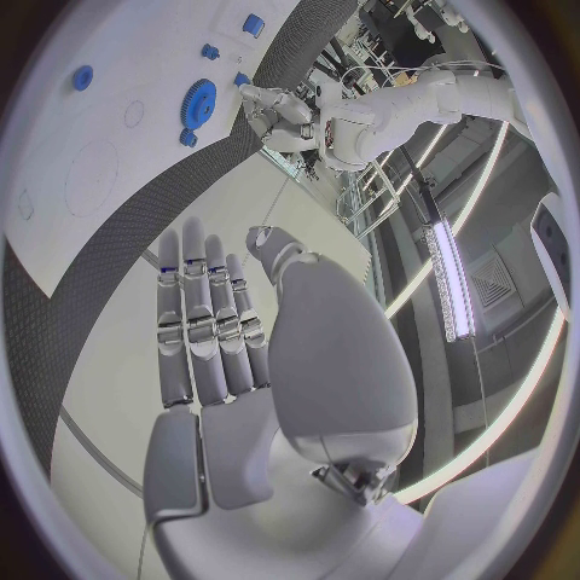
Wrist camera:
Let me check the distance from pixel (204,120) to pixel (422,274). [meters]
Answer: Just about 1.854 m.
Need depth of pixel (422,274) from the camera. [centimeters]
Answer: That's 128.1 cm.
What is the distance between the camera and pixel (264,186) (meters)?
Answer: Pixel (264,186) sits about 1.180 m away.
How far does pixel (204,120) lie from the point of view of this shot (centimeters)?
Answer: I'd say 16.8 cm.
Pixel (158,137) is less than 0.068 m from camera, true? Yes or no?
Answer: No
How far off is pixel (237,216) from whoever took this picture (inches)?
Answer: 45.7 in.
